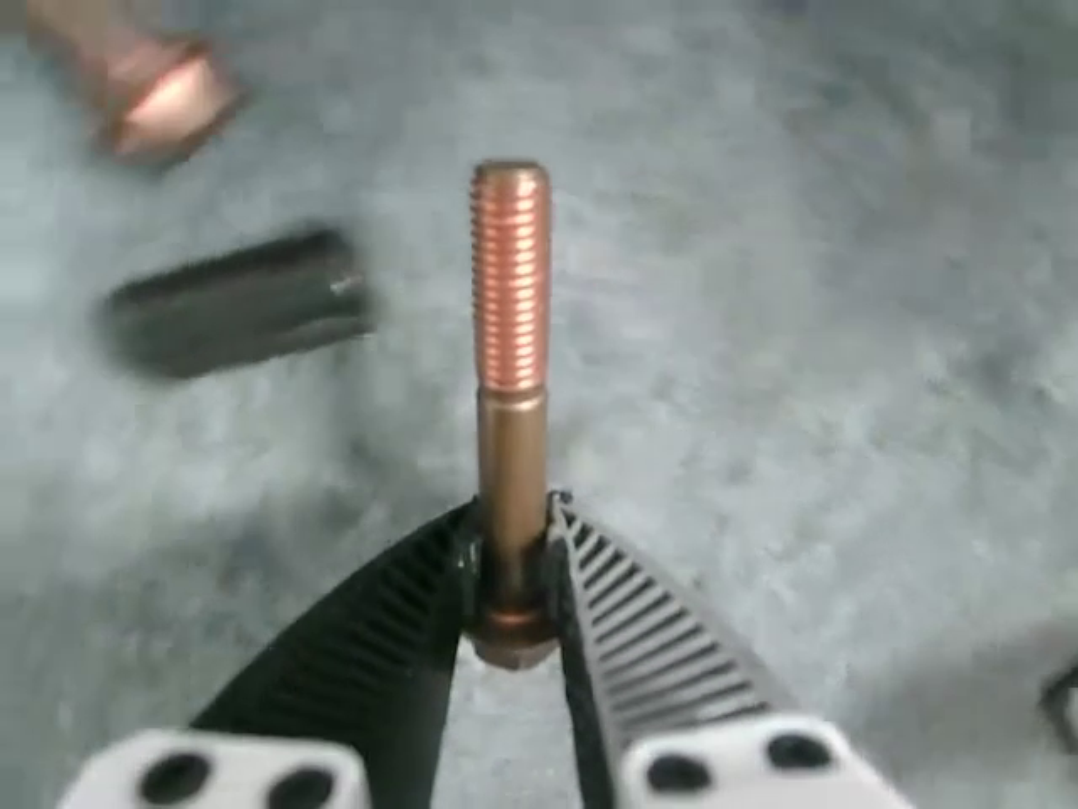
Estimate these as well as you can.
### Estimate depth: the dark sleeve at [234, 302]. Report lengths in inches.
About 4.9 inches from the camera.

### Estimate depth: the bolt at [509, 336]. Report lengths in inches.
About 4.1 inches from the camera.

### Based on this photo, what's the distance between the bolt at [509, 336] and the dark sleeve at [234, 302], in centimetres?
That's roughly 5.2 centimetres.

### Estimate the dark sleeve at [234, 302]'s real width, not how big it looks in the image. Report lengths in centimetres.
About 1.9 centimetres across.

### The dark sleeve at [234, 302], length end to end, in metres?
Estimated 0.045 metres.

